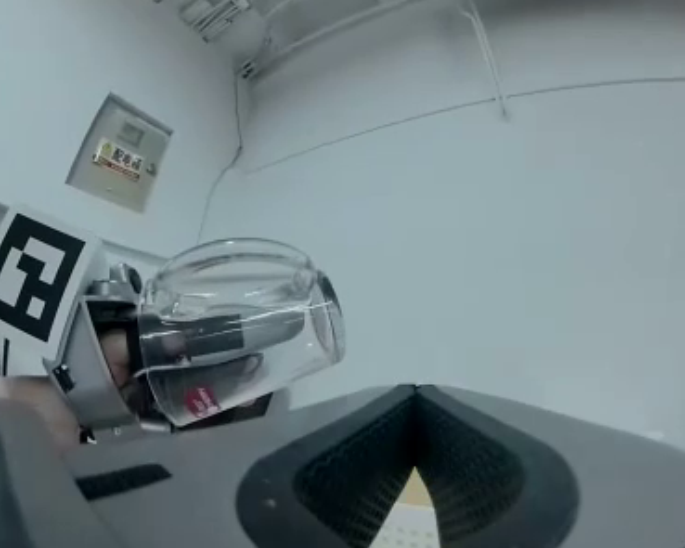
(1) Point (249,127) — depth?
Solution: 207.4 centimeters
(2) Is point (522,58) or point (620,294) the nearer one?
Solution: point (620,294)
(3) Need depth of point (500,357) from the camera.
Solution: 81.6 centimeters
